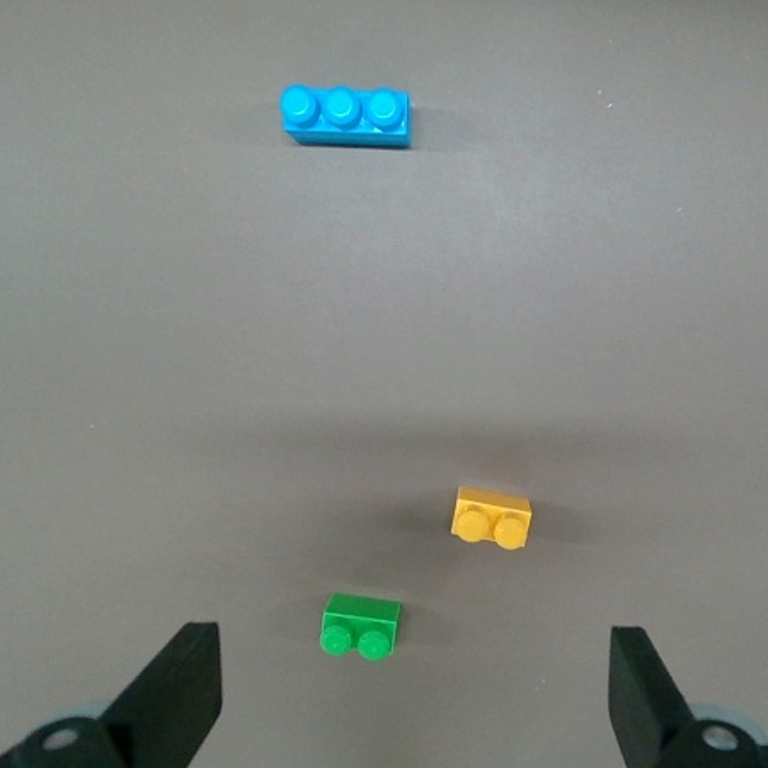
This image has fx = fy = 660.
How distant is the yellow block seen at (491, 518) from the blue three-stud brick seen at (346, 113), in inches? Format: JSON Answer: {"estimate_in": 13.1}
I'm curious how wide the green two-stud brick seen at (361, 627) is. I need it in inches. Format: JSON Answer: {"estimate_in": 2.5}
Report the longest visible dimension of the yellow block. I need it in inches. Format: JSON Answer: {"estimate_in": 2.4}
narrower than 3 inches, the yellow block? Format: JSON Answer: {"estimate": true}
